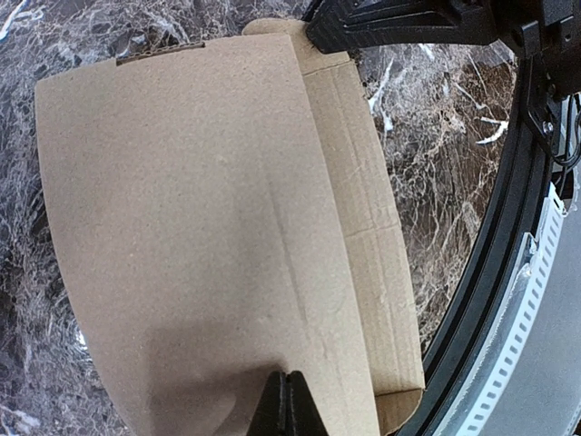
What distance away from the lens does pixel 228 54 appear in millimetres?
91

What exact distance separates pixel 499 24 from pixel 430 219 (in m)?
0.120

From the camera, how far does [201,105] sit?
0.291ft

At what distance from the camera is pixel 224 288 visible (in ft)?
0.297

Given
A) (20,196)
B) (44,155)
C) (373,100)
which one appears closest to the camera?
(44,155)

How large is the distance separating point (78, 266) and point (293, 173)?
0.238ft

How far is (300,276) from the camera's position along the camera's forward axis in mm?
97

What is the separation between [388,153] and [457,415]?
207mm

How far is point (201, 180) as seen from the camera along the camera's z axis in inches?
3.50

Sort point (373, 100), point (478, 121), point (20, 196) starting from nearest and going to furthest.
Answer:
point (20, 196)
point (373, 100)
point (478, 121)

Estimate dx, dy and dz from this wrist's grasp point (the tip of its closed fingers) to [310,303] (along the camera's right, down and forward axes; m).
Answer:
(0.007, -0.027, 0.005)

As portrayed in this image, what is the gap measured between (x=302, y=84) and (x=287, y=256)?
2.24 inches

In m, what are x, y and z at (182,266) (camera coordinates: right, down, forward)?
(-0.029, 0.014, 0.087)

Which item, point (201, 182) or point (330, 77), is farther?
point (330, 77)

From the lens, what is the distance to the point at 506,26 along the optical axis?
84 mm

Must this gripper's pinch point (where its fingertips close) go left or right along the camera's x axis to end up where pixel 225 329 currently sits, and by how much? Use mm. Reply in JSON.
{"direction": "left", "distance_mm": 20}

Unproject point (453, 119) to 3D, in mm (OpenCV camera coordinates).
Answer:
(118, -69, 187)

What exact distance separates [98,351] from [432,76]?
0.237 meters

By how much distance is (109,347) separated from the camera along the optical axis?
80mm

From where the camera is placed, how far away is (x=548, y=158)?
229 mm

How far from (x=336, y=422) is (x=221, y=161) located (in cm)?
10.2

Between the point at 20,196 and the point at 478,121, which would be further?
the point at 478,121

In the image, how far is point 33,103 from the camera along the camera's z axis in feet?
0.378

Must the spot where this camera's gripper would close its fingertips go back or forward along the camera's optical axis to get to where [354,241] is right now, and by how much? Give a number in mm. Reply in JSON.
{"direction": "forward", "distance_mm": 47}

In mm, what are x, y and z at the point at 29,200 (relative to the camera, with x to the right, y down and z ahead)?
(-122, -9, 115)

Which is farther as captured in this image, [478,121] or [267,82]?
[478,121]

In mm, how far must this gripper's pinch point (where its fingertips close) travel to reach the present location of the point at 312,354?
13
